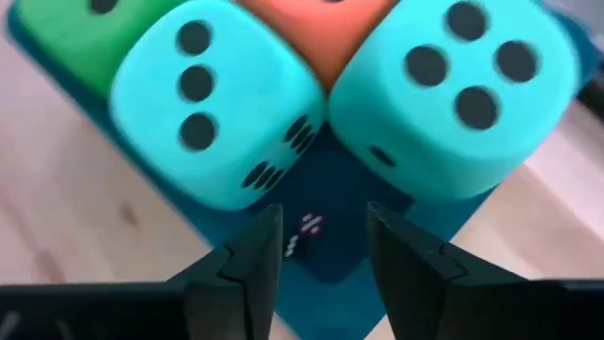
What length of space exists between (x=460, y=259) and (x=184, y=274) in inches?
2.27

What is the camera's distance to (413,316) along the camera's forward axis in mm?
71

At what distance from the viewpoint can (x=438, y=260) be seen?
0.215 feet

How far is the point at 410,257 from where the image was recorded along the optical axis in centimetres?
7.2

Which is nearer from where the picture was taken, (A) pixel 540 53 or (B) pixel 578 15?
(A) pixel 540 53

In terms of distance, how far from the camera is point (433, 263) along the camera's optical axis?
6.4 cm

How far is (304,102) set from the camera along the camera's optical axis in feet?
0.445

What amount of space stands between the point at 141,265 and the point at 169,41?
0.151m

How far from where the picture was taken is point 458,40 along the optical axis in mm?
120

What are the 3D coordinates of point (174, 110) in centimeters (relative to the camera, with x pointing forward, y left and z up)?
(13.2, 5.5, 2.5)

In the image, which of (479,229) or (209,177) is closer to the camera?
(209,177)

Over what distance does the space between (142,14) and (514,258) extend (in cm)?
24.4

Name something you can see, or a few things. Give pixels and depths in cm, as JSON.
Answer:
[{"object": "tiny dark die", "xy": [302, 236], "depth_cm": 19.1}]

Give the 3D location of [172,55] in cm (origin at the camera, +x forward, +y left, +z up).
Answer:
(13.6, 5.8, 5.0)

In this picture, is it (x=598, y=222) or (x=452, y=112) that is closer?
(x=452, y=112)

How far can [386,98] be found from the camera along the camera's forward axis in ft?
0.396

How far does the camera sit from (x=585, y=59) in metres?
0.130

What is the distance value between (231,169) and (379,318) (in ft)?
0.285
